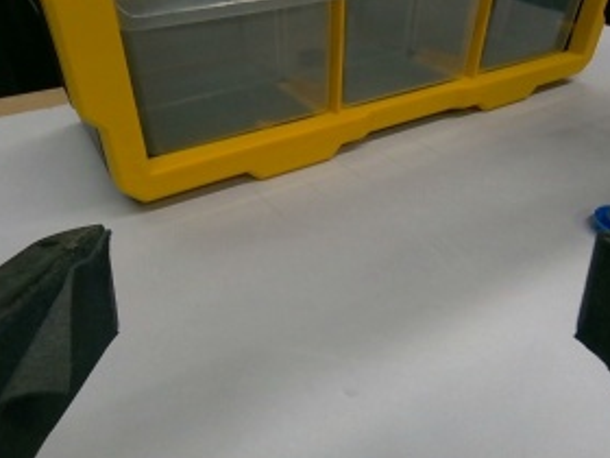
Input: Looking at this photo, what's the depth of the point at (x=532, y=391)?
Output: Somewhere near 6.6 inches.
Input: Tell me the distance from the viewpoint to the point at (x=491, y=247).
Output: Looks like 9.1 inches.
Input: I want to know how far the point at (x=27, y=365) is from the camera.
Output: Roughly 2.5 inches from the viewpoint.
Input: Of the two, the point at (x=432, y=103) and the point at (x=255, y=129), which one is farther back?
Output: The point at (x=432, y=103), I'd say.
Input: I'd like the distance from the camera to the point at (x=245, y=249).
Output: 9.0 inches or so.
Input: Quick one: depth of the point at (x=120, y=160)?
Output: Maybe 8.9 inches.
